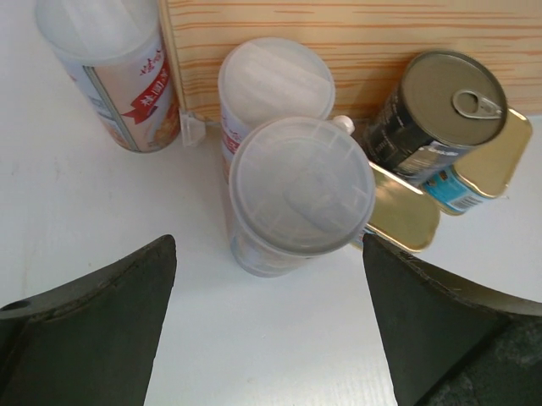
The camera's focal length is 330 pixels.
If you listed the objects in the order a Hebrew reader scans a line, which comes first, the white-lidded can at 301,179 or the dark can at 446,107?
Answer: The dark can.
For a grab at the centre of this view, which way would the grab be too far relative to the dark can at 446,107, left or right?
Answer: Left.
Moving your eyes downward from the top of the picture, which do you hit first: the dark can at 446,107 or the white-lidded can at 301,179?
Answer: The dark can.
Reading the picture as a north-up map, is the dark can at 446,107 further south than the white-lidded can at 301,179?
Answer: No.
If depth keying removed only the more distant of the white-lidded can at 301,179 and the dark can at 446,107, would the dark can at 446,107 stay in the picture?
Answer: No.
